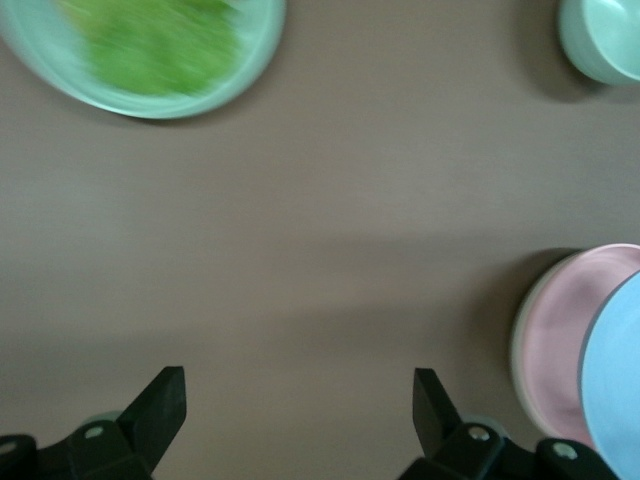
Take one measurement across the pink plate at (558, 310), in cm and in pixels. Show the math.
Physical span ≈ 17.1 cm
Edges: (541, 429), (589, 250)
Span in the image = √((589 - 541)² + (429 - 250)²) = 185 px
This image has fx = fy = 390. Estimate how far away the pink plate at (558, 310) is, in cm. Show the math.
Depth = focal length · physical span / span in the image = 390 · 17.1 / 185 = 36.0 cm
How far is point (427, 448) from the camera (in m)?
0.13
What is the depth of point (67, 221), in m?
0.30
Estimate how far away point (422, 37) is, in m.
0.35
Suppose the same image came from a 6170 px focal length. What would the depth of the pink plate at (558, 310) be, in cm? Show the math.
Depth = focal length · physical span / span in the image = 6170 · 17.1 / 185 = 570.3 cm
